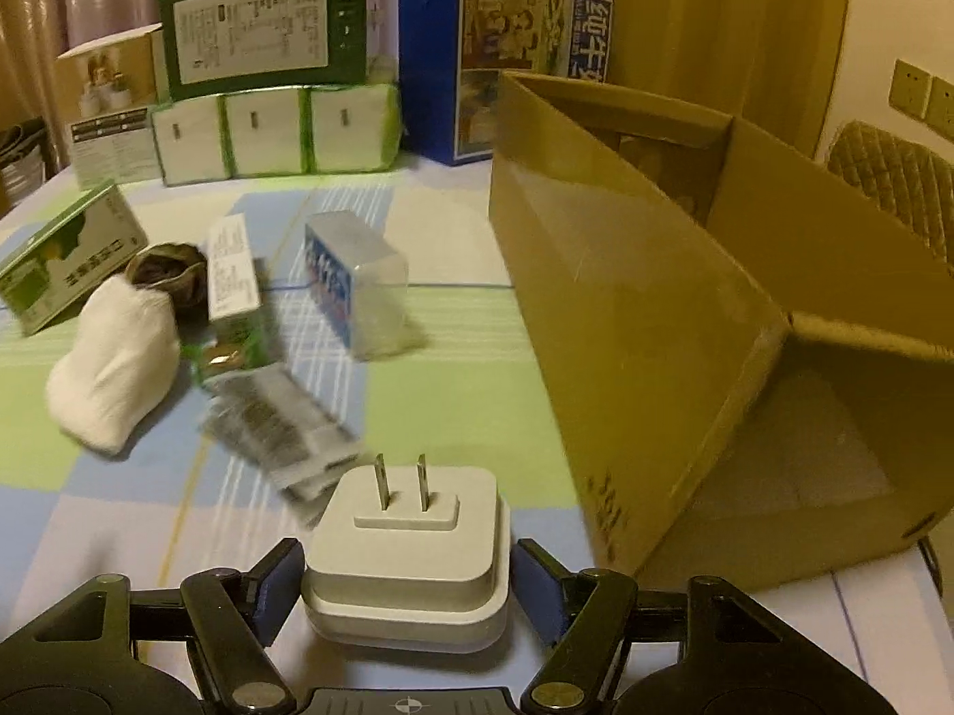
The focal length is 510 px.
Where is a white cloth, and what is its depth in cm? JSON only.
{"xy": [119, 368], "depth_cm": 21.8}
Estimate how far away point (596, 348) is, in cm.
18.0
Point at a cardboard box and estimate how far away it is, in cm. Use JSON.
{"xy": [467, 24], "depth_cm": 37.8}
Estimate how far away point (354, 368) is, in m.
0.269
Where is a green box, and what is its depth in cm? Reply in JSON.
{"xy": [93, 236], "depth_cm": 28.6}
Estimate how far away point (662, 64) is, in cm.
54.0
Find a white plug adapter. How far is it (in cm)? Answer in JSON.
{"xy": [410, 549], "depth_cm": 12.2}
